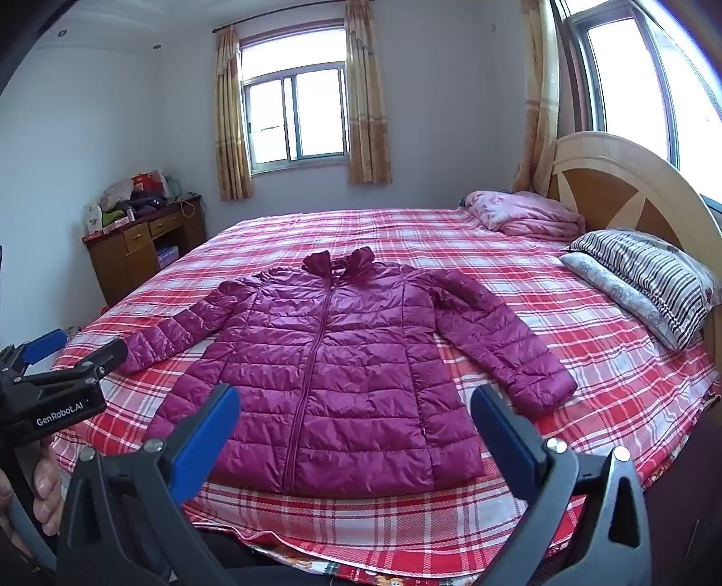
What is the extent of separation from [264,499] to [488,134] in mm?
2670

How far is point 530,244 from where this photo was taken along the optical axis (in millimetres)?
855

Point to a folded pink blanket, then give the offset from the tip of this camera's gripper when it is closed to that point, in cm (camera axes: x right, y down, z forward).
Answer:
(528,216), offset (74.4, -42.5, 82.7)

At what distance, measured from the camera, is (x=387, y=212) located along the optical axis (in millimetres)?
1431

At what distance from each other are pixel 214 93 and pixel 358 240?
2.26 metres

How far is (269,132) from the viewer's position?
2109 mm

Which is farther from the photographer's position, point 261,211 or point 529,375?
point 261,211

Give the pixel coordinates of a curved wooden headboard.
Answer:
[627,189]

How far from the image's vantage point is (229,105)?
5.900 ft

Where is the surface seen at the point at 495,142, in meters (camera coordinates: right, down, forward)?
(1.249, -1.448, 1.857)

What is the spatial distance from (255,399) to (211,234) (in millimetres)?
2660

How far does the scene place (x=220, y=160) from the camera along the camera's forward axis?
204.9 centimetres

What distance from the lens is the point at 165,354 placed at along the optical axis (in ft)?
1.45

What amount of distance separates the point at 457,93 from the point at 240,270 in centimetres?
229.1

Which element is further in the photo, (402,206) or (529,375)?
(402,206)

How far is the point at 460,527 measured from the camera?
0.21m

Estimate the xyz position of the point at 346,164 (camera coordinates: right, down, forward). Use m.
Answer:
(-0.048, -1.220, 2.131)

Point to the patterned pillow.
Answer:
(618, 288)

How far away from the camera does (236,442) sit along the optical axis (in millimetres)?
286

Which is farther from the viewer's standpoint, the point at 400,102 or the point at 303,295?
the point at 400,102

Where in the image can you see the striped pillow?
(650, 270)
